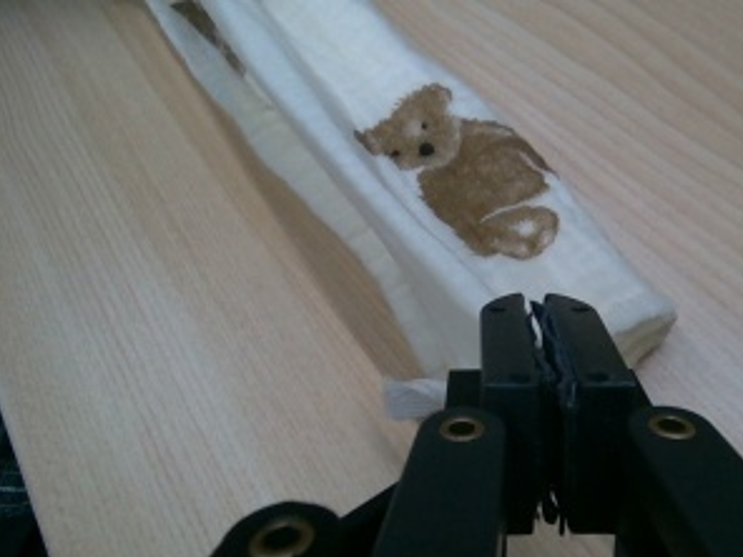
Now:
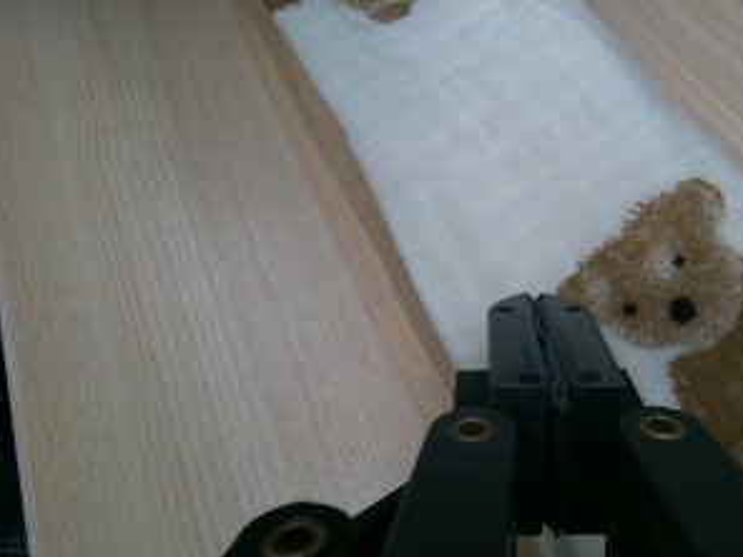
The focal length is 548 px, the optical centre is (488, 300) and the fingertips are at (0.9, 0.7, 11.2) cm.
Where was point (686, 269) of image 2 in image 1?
[429, 129]
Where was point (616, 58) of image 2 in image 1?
[384, 24]
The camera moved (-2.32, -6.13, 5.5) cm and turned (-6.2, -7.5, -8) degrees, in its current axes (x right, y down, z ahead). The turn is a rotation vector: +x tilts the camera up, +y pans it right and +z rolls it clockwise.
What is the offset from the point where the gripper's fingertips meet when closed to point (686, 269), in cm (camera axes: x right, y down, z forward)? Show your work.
Same point in image 1: (429, 129)
Lens distortion: small
Corrected for the turn = (429, 129) rotated by (6.2, 7.5, 8) degrees = (529, 60)
Shift in y = 60 - 269 = -209 px
Pixels from centre = 60 - 300 = -240 px
Depth = (focal length · move down - pixels from centre · move ahead) / shift = (548 · (-6.13) - (-240) · 5.5) / (-209) = (-3359.24 - (-1320)) / (-209) = -2039.24 / (-209) = 9.8 cm
Right of the camera = (x - centre x) · depth / focal length = (686 - 488) · 9.8 / 548 = 3.5 cm
Down from the camera = (y - centre y) · depth / focal length = (269 - 300) · 9.8 / 548 = -0.6 cm
Offset = (right, down, depth) - fingertips = (3.5, -0.6, 9.8) - (0.9, 0.7, 11.2) = (2.6, -1.3, -1.4) cm
Between the fingers? maybe
